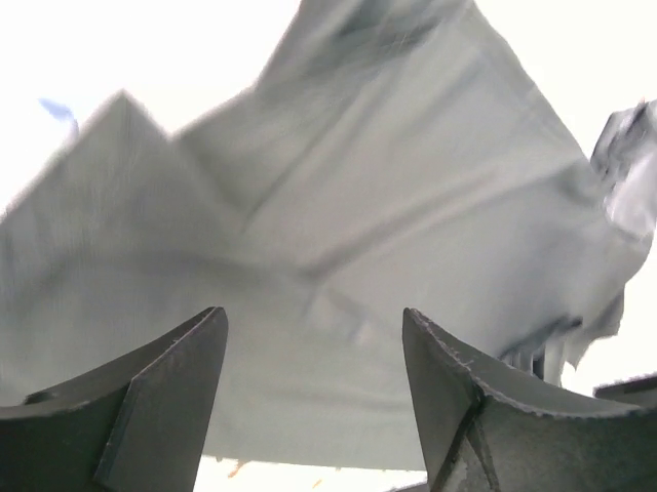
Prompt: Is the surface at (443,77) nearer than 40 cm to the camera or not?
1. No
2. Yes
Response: 2

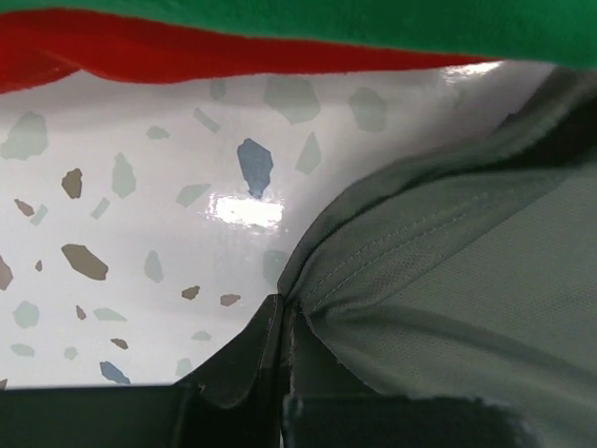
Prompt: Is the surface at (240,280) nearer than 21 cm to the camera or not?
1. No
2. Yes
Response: 2

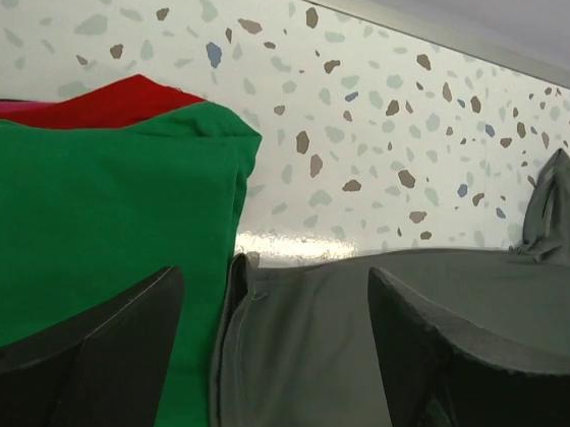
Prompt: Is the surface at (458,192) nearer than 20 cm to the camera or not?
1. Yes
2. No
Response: 2

